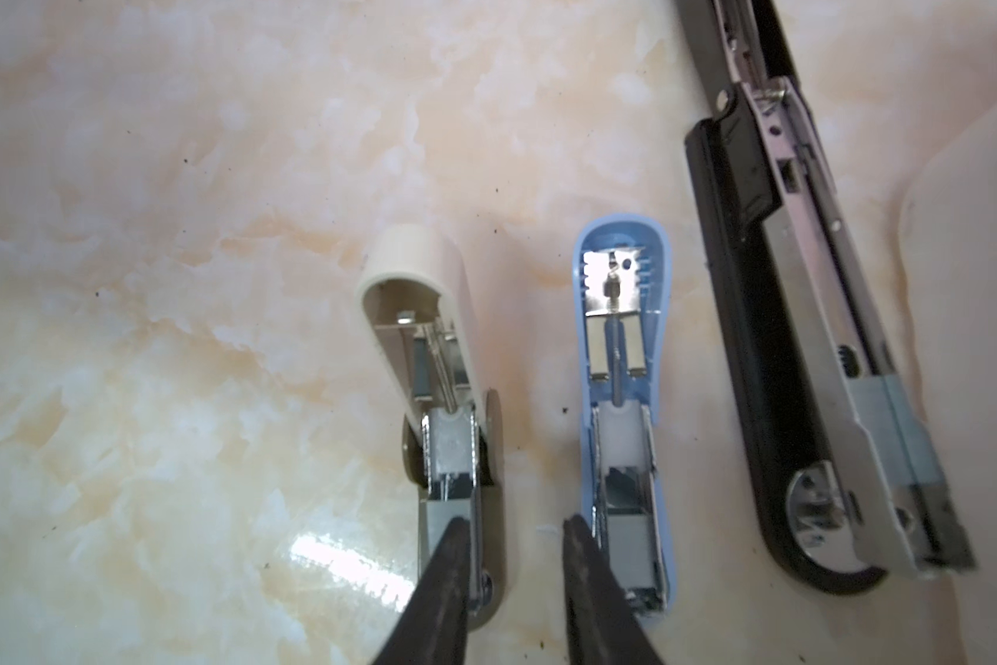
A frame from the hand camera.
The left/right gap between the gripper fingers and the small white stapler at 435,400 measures 0.021 m left.
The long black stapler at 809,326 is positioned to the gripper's right.
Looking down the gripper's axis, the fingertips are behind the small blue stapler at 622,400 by 0.035 m.
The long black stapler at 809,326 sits 0.115 m from the camera.
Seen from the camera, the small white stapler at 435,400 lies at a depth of 0.114 m.
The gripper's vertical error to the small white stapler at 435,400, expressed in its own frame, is 0.015 m up.
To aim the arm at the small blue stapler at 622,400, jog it 0.035 m right and 0.010 m up.
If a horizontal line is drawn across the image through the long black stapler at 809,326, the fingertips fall below it.
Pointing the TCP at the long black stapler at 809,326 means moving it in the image up.
